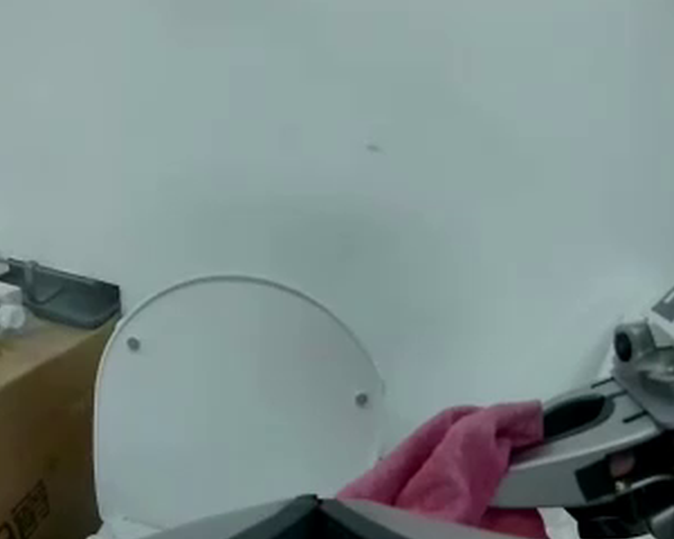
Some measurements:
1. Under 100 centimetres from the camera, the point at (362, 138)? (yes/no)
yes
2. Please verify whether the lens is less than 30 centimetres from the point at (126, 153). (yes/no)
no
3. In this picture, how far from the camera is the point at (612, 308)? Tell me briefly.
67.0 centimetres.
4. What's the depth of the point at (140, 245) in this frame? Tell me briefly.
About 57.5 centimetres.
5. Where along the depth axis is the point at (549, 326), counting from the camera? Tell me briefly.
Roughly 65.8 centimetres.
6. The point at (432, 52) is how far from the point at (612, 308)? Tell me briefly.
65.8 centimetres or so.
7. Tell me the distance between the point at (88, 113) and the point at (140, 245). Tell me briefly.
roughly 28.4 centimetres
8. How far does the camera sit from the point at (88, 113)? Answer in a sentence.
The point at (88, 113) sits about 54.1 centimetres away.
